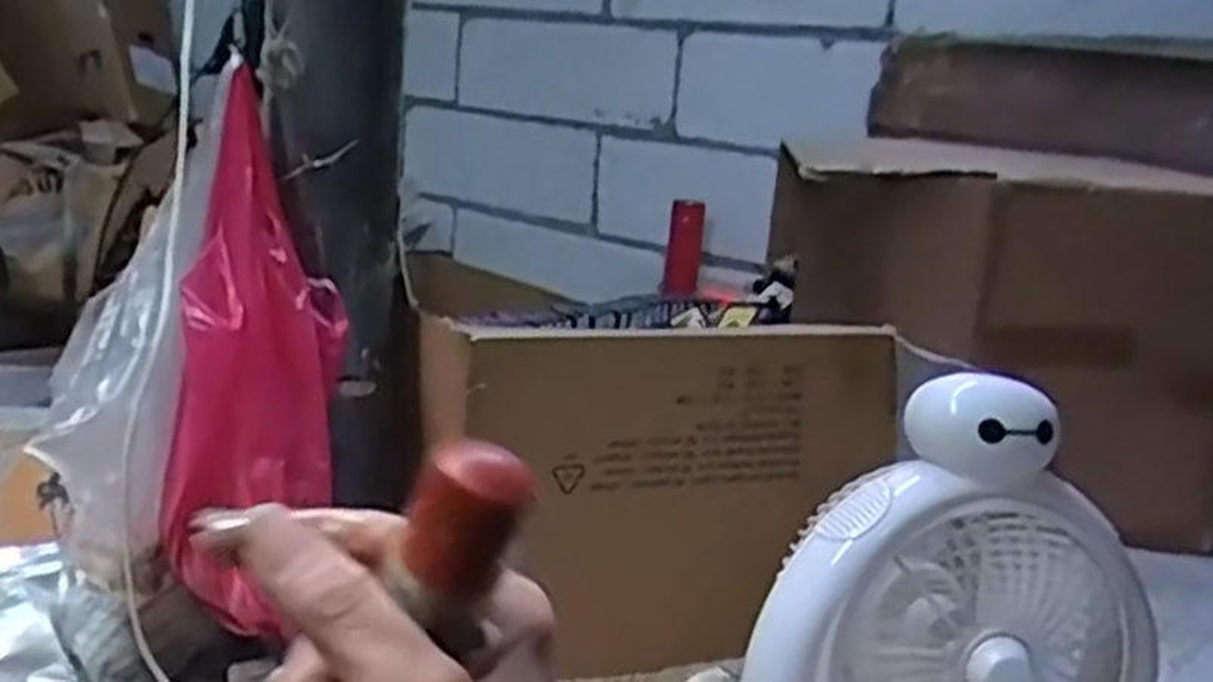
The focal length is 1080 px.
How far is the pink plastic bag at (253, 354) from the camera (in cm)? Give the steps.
Edge pixels: (250, 68), (203, 603)
Physical span ≈ 32.8 cm
Apparent span = √((250 − 203)² + (603 − 68)²) = 537 px
Distance from the camera = focal length × physical span ÷ apparent span = 1080 × 32.8 ÷ 537 = 66.0 cm
